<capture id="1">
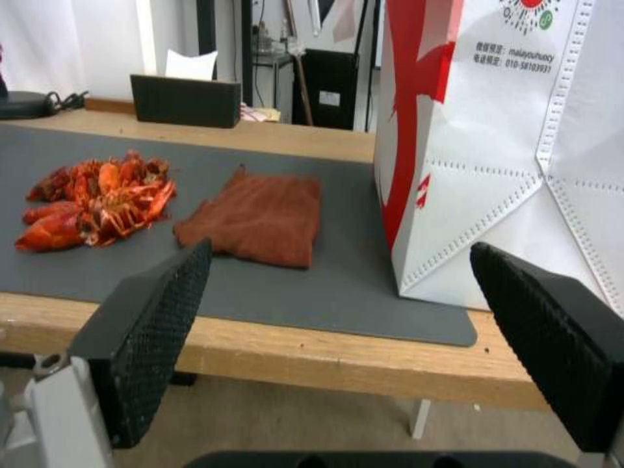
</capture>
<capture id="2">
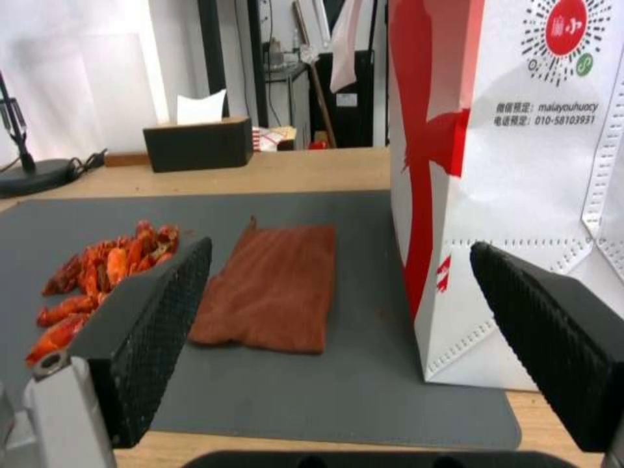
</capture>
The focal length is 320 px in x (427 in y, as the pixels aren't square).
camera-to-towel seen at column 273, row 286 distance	34.6 centimetres
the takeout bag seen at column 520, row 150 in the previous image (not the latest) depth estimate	24.4 centimetres
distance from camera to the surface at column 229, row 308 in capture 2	31.8 centimetres
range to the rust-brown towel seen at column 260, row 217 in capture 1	36.6 centimetres
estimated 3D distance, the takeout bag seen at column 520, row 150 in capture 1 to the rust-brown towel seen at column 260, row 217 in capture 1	25.4 centimetres
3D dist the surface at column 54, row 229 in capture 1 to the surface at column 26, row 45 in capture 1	79.0 centimetres
